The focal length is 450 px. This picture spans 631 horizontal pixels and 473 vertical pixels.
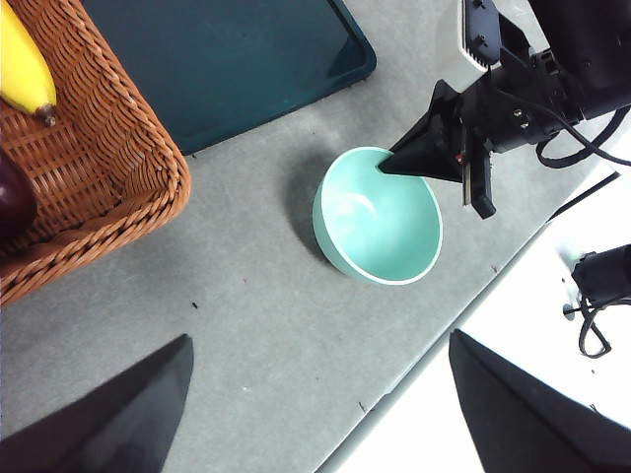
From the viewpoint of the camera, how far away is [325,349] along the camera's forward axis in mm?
368

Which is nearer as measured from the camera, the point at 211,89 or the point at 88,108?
the point at 88,108

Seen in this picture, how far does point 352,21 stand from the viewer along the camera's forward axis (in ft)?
1.604

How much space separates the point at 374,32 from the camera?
51.2cm

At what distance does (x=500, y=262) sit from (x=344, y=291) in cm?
20.2

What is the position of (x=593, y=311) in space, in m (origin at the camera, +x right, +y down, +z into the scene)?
(0.310, 0.086, 0.516)

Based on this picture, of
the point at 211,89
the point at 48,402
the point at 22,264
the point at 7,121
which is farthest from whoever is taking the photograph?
the point at 211,89

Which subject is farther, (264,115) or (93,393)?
(264,115)

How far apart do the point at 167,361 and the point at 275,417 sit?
25.3 centimetres

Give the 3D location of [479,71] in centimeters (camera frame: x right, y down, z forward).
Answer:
(9.2, -9.7, 26.3)

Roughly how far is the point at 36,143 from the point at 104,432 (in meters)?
0.292

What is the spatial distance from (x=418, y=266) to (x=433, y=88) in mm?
262

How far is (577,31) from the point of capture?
0.808 ft

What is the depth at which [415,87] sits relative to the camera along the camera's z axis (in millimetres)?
516

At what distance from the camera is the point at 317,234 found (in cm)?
36.2

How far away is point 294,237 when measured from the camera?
1.270 feet

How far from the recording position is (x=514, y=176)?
1.798ft
